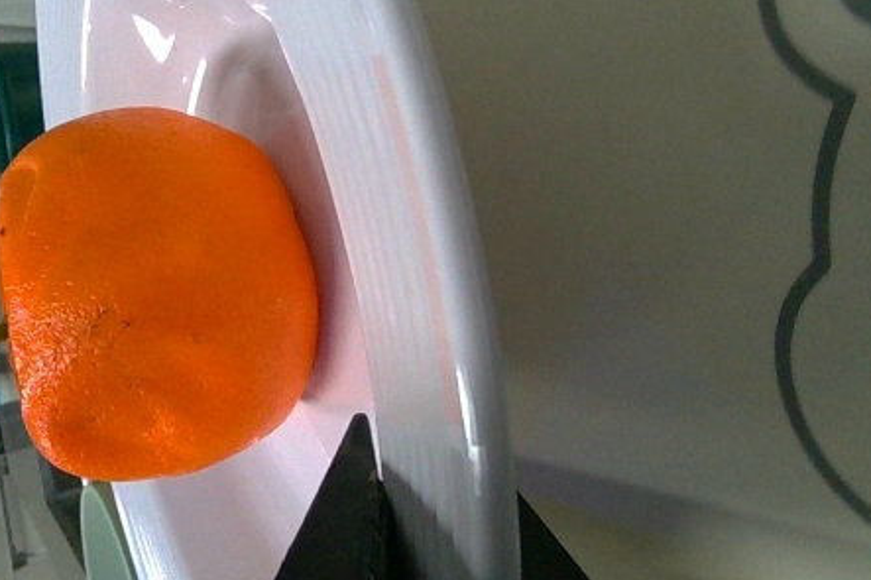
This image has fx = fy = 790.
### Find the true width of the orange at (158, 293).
approx. 5.7 centimeters

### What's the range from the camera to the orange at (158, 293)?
approx. 13.5 centimeters

